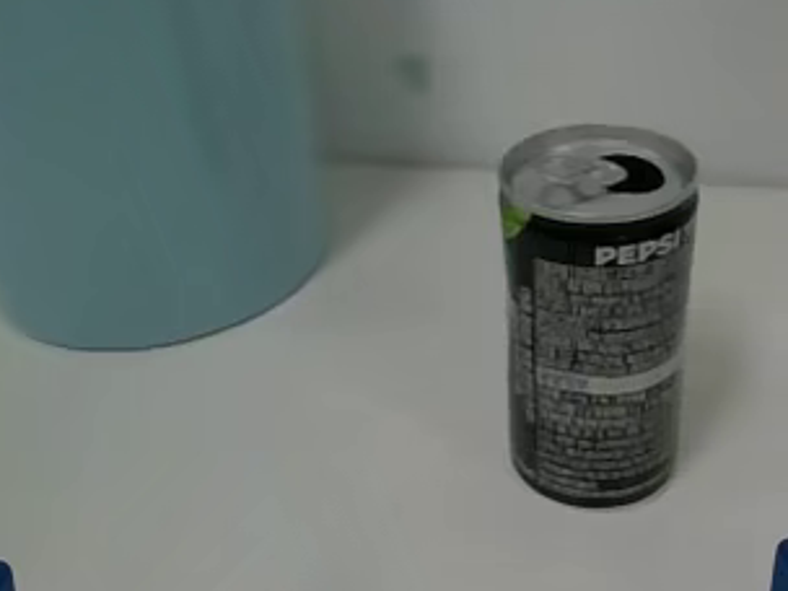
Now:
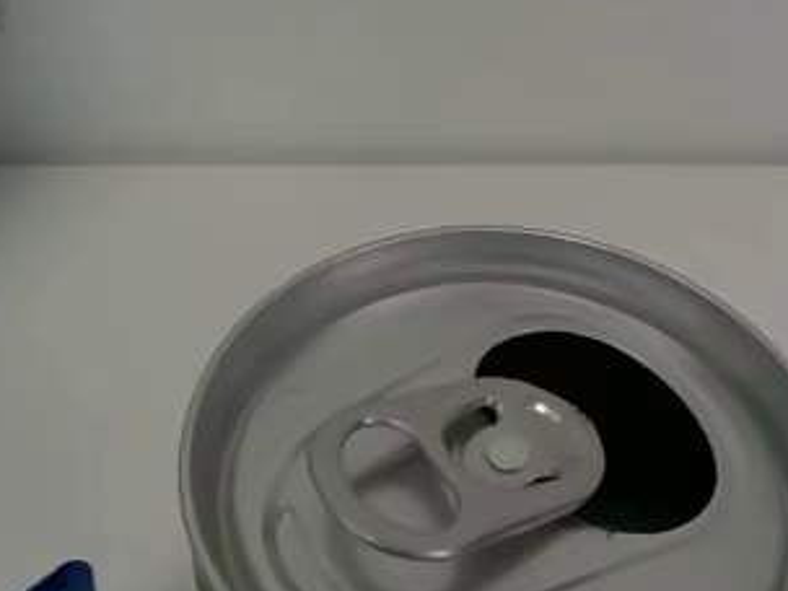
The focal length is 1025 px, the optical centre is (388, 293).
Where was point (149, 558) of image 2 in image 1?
[490, 335]
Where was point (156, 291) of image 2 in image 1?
hidden
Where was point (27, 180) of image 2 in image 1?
[445, 178]
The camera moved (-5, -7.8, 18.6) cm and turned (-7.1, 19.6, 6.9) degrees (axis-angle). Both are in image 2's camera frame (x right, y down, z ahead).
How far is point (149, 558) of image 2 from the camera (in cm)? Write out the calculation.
Match in image 1: (490, 335)
Lens distortion: small
With the camera's turn undone = (490, 335) rotated by (7.1, -19.6, -6.9) degrees = (131, 215)
Parallax in y = 215 - 558 = -343 px
Pixels from centre = 215 - 293 = -78 px
Depth = (focal length × move down - pixels from centre × move ahead) / parallax = (1025 × (-7.8) - (-78) × 18.6) / (-343) = (-7995 - (-1450.8)) / (-343) = -6544.2 / (-343) = 19.1 cm
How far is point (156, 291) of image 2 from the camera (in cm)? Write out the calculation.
Match in image 1: hidden, so can't triangulate
Depth ≈ 24.4 cm
